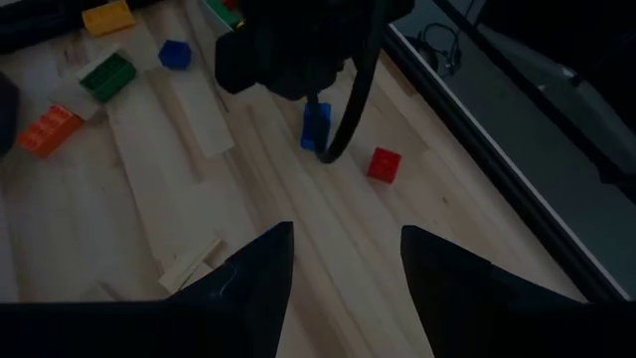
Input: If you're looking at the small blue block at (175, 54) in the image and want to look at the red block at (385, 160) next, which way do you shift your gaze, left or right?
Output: right
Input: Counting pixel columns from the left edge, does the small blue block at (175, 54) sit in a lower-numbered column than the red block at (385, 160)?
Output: yes
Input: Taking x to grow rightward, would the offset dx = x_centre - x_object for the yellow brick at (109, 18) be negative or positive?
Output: positive
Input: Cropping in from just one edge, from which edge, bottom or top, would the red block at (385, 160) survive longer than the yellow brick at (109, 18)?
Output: top
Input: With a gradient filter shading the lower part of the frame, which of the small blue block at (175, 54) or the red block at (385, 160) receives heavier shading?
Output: the red block
